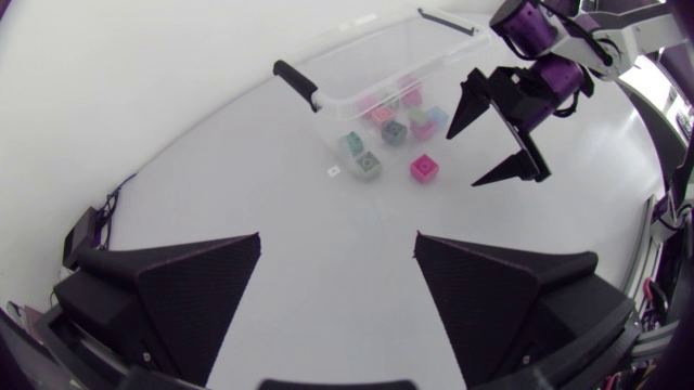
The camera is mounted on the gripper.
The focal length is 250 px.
The depth at the surface at (221, 353) is 26.1 centimeters.
Between the surface at (545, 187) and the surface at (176, 221), the distance is 67.6 centimeters.
The camera is separated from the surface at (305, 210) by 36.9 centimeters.
Measured from the camera, the surface at (176, 221) is 41.2 centimeters away.
In the real scene, the surface at (221, 353) and the surface at (393, 271) are separated by 27.9 centimeters, point to point.
Measured from the camera, the surface at (545, 187) sits behind the surface at (139, 271) by 25.5 centimeters.
